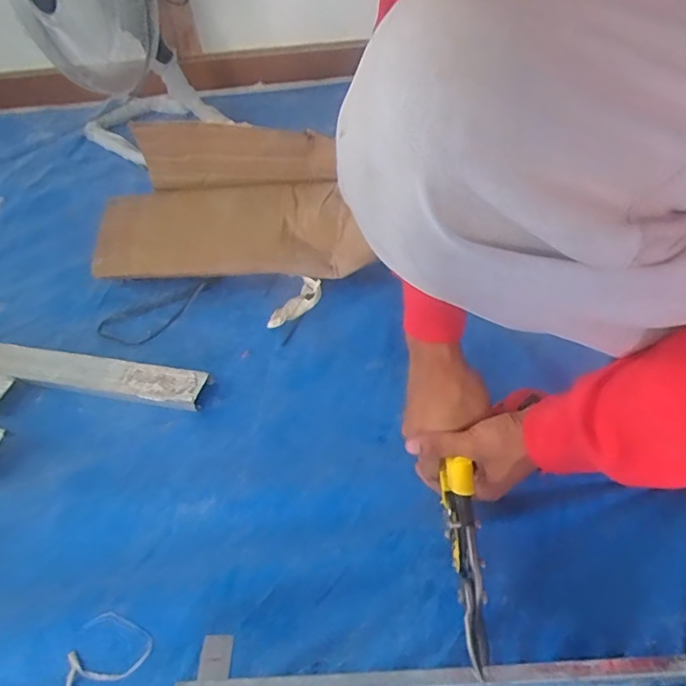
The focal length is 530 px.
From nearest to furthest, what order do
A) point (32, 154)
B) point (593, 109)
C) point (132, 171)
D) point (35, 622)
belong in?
point (593, 109)
point (35, 622)
point (132, 171)
point (32, 154)

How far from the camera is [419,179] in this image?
0.641 feet

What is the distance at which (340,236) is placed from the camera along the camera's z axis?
78.2 cm

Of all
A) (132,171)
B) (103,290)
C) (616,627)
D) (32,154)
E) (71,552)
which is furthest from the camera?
(32,154)

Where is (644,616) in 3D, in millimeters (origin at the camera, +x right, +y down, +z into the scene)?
(251, 227, 447)

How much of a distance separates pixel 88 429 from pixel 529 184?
631 millimetres

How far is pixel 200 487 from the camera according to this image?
1.899 feet

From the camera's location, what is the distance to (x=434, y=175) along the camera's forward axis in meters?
0.19

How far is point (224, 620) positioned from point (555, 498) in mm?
329

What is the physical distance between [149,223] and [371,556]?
2.058ft

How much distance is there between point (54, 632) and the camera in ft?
1.58

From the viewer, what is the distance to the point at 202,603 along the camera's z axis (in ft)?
1.60

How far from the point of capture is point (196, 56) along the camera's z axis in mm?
1345

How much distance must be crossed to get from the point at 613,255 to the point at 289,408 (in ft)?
1.60

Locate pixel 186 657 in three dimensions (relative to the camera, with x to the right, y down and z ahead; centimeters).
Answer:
(-13.4, 26.9, 46.3)

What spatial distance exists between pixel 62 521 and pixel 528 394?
0.52 m

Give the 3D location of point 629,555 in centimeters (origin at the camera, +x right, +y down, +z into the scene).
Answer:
(25.8, 19.0, 48.0)

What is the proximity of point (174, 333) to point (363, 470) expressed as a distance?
0.37 metres

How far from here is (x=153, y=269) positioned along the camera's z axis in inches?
31.18

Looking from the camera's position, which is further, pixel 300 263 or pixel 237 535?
pixel 300 263

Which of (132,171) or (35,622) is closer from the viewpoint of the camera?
(35,622)

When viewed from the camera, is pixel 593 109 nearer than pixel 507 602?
Yes

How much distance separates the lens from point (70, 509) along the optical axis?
578 mm
